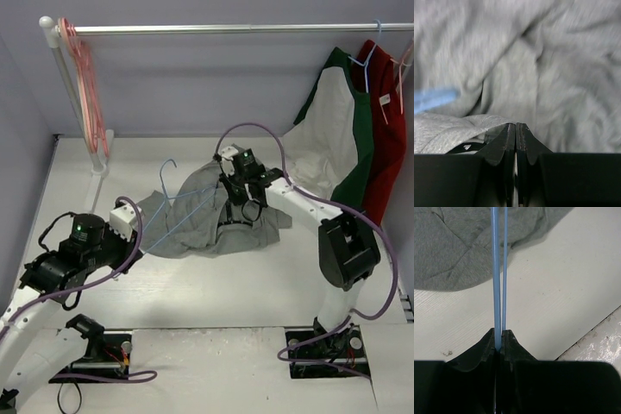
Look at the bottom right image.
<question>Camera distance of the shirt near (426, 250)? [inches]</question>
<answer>11.6 in.</answer>
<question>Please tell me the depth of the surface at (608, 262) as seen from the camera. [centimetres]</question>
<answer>37.2 cm.</answer>
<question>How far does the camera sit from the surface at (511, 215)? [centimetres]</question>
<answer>31.6 cm.</answer>
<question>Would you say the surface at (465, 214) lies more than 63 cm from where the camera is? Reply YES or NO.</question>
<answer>NO.</answer>
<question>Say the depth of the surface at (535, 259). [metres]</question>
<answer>0.341 m.</answer>
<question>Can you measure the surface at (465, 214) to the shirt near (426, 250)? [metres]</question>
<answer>0.096 m.</answer>
